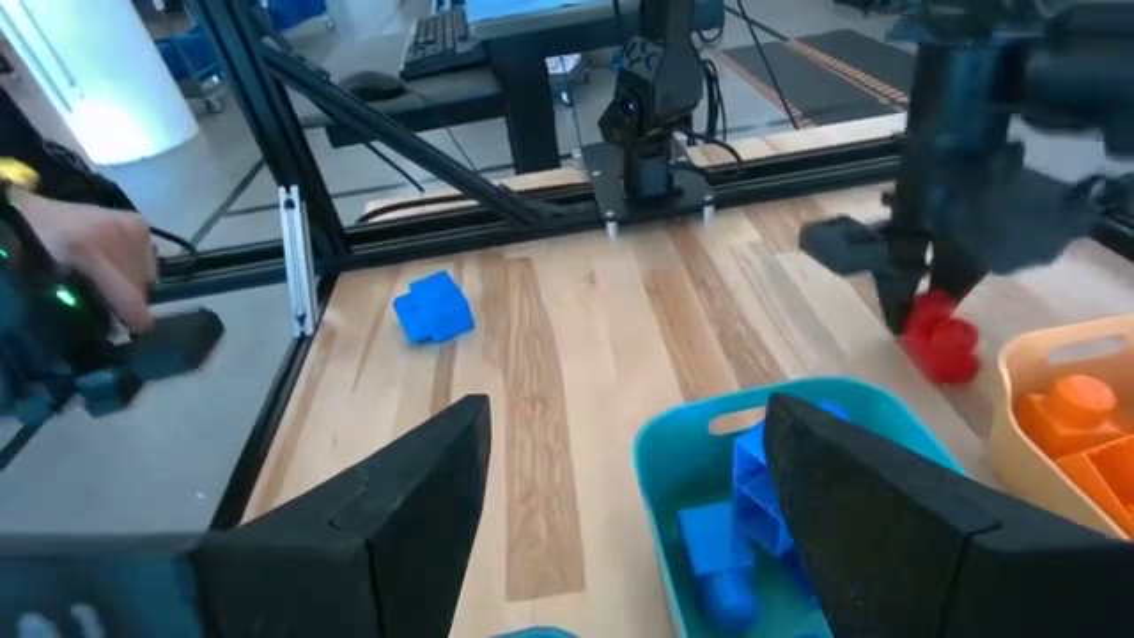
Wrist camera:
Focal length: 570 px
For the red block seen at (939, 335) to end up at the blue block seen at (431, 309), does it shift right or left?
left
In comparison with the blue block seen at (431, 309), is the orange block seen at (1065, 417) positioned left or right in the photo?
right
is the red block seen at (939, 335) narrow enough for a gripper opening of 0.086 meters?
yes
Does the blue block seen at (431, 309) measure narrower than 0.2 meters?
yes
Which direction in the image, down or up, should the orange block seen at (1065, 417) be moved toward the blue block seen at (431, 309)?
up
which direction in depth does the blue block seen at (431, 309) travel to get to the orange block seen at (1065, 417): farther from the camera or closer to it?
closer
